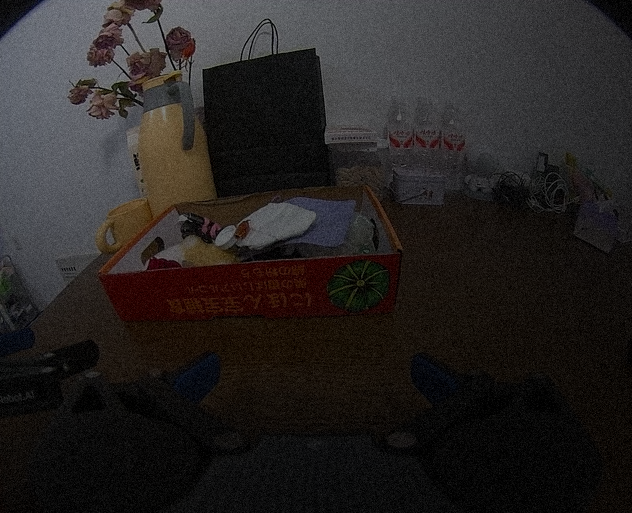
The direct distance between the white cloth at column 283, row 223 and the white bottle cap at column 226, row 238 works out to 0.068 m.
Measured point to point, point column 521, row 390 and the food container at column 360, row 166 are 0.546 m apart.
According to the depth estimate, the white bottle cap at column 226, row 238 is 0.316 m from the camera.
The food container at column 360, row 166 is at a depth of 0.544 m.
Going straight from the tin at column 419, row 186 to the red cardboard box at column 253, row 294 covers 0.430 m.
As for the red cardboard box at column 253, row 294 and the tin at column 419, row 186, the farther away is the tin.
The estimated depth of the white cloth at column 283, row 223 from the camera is 0.303 m.
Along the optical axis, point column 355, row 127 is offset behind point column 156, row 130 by 0.138 m.
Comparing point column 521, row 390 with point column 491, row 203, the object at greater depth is point column 491, row 203.
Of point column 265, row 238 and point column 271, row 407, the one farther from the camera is point column 265, row 238.
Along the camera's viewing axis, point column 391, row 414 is 0.199 m out.
